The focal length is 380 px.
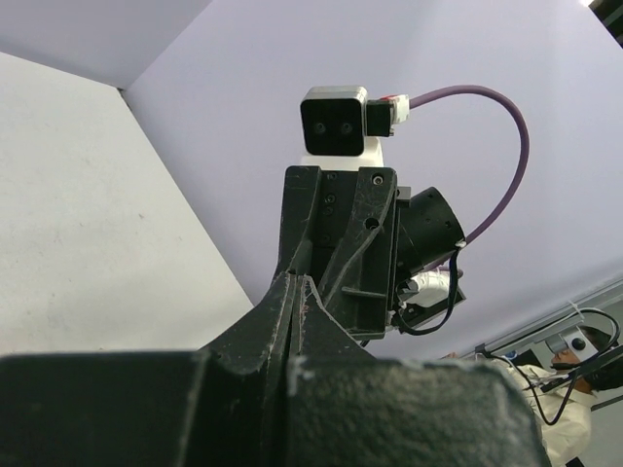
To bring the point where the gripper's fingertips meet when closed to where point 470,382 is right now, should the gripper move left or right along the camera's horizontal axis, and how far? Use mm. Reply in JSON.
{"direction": "right", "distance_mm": 19}

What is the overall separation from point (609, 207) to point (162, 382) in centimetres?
91.0

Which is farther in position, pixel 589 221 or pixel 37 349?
pixel 589 221

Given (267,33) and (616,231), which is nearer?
(616,231)

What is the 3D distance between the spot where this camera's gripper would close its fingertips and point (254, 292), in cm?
85.1

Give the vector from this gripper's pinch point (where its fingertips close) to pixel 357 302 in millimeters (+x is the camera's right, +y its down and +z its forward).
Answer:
(33, 20, 70)

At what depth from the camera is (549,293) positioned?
2.532 feet

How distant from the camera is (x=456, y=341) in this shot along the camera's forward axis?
33.11 inches

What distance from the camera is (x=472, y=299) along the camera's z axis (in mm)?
817

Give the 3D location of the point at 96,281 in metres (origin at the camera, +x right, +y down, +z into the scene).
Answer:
(-0.338, 0.070, 0.605)

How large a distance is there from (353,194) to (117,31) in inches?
34.91

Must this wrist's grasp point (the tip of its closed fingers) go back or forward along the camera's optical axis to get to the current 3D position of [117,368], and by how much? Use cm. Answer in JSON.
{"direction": "back", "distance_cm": 11.6}

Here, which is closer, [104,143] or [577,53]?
[577,53]

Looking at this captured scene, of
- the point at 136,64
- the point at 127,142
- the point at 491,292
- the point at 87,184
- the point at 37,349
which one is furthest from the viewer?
the point at 136,64

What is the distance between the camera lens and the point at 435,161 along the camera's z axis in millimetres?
813

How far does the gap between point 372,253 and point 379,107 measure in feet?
0.32

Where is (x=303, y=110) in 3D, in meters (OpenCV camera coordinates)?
(-0.004, -0.085, 0.256)

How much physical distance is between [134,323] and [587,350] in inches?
32.44

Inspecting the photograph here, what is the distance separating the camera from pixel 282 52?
892 mm

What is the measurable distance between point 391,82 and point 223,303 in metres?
0.61

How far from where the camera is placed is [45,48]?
0.79 metres

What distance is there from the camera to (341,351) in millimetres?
78

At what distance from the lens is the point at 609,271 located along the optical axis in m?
0.73

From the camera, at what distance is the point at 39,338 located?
0.49 m

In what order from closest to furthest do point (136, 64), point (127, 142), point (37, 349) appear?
1. point (37, 349)
2. point (127, 142)
3. point (136, 64)

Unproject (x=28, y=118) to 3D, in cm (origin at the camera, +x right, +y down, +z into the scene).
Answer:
(-50.3, -21.4, 67.7)

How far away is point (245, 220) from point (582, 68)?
0.77m
